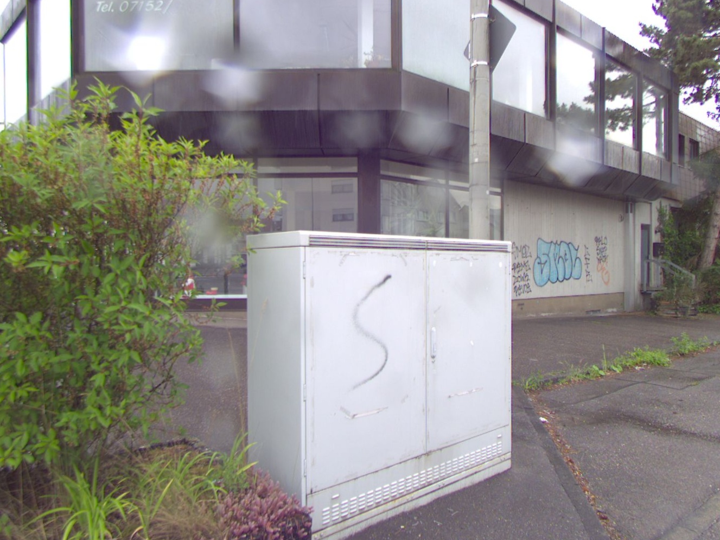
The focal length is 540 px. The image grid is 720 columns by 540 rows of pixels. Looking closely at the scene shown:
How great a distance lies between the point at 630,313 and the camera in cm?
1632

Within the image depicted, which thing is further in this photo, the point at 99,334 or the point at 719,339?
the point at 719,339

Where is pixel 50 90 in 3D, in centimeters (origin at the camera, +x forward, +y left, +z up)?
(205, 119, 67)

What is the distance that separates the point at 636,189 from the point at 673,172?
1.65 metres

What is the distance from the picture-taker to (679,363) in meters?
8.64

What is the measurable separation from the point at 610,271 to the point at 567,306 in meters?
2.92

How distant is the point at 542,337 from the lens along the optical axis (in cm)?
1008

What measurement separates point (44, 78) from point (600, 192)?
1733 centimetres

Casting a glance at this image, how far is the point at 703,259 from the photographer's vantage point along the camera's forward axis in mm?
18993

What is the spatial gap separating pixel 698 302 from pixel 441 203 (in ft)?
32.1

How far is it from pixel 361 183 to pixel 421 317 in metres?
7.54

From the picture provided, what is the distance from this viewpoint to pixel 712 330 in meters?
12.5

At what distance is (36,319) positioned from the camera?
2053 mm

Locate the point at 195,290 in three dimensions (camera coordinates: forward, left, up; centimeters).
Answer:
(274, 85, -10)

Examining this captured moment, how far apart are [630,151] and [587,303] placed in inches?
172

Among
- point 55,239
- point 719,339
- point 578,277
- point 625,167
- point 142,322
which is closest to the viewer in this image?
point 55,239

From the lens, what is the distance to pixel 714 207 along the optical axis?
20.2 meters

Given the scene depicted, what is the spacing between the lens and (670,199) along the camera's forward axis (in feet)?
65.7

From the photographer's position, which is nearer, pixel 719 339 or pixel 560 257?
pixel 719 339

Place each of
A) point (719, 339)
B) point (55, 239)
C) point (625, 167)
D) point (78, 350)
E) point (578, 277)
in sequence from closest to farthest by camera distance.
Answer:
point (55, 239) < point (78, 350) < point (719, 339) < point (625, 167) < point (578, 277)

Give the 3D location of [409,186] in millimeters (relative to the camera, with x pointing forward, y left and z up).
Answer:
(11290, -1026, 1682)

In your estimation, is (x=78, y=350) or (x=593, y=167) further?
(x=593, y=167)

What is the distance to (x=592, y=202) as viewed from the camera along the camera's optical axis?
16532 millimetres
